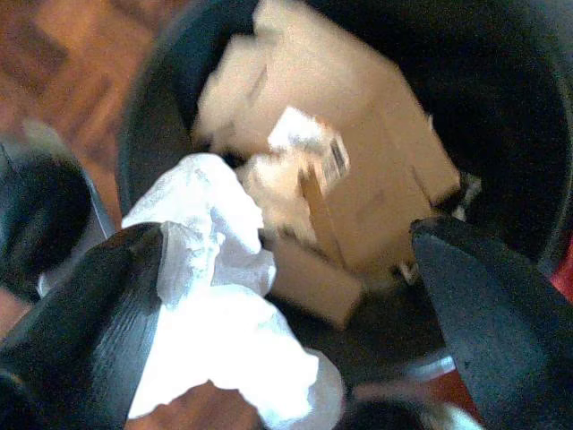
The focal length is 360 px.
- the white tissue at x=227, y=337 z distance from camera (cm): 10.0
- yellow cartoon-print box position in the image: No yellow cartoon-print box in this image
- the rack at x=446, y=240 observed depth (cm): Rack not found
